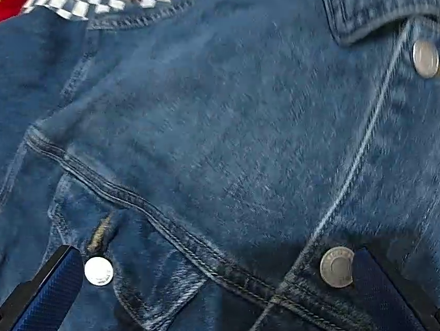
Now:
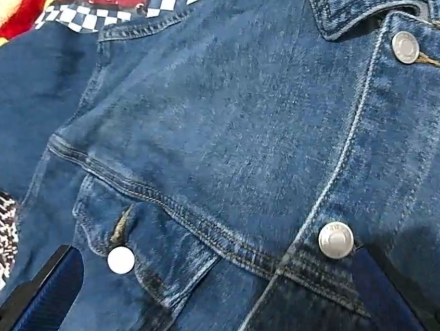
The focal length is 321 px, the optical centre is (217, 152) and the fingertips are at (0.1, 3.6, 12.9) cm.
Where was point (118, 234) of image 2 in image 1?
[96, 244]
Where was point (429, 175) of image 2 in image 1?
out of view
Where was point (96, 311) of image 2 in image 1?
[72, 322]
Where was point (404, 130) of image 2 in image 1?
[419, 149]
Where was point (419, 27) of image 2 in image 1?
out of view
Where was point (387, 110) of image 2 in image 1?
[402, 125]
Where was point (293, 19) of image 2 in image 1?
[302, 19]
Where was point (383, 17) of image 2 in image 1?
[403, 24]
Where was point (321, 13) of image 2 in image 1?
[335, 14]
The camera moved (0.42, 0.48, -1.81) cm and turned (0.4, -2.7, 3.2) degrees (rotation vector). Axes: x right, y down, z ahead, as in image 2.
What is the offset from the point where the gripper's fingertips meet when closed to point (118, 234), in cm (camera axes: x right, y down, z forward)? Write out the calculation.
Same point in image 1: (96, 244)
Lens distortion: too large to triangulate
Estimated depth ≈ 18.6 cm
Right of the camera ≈ -6.0 cm
Down from the camera ≈ 5.1 cm
Offset = (right, down, depth) - fingertips = (-6.0, 5.1, 18.6) - (0.1, 3.6, 12.9) = (-6.1, 1.5, 5.7) cm
Would closing now pinch that exact spot? no
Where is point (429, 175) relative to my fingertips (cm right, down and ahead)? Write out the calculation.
Same point in image 1: out of view, so can't triangulate
Estimated depth ≈ 12.3 cm
Right of the camera ≈ 9.7 cm
Down from the camera ≈ 1.1 cm
Offset = (right, down, depth) - fingertips = (9.7, 1.1, 12.3) - (0.1, 3.6, 12.9) = (9.6, -2.5, -0.6) cm
Would closing now pinch that exact spot? no
